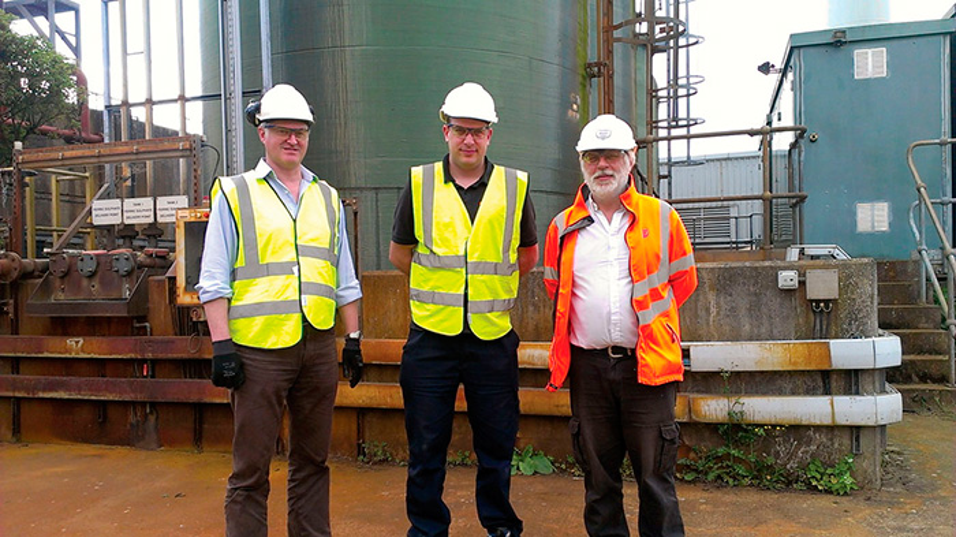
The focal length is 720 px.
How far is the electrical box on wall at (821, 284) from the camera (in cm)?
401.2
